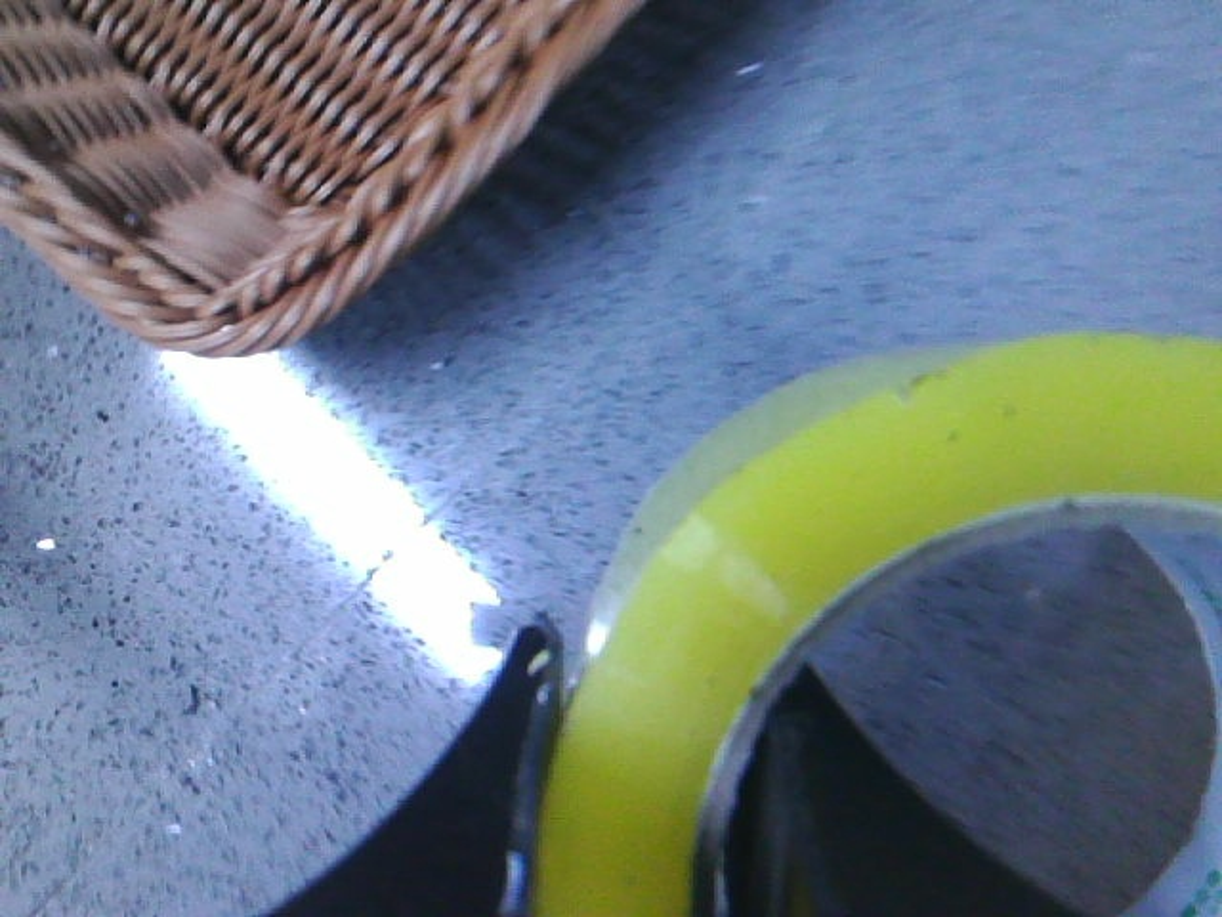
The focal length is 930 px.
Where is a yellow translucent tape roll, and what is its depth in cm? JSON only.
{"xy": [867, 459], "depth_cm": 8.4}
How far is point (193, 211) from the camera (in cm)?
21.6
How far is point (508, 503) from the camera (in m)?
0.245
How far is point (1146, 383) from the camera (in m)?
0.084
